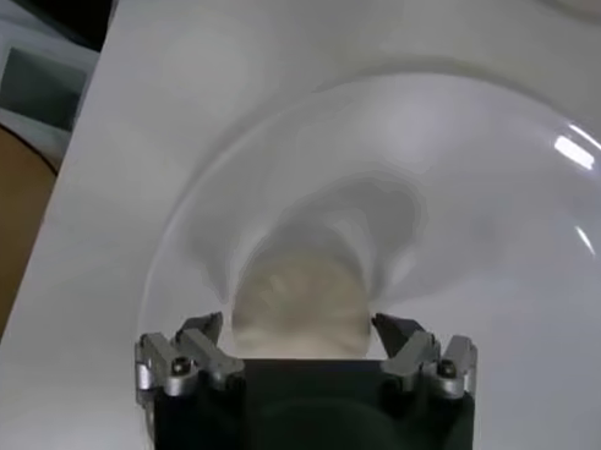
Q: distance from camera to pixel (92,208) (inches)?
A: 9.9 in.
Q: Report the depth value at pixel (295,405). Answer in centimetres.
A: 14.3 cm.
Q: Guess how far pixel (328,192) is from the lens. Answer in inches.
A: 9.8 in.
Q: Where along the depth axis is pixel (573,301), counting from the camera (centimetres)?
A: 24.8 cm.
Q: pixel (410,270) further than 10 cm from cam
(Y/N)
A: Y.
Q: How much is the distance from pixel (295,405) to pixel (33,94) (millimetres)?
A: 880 mm.
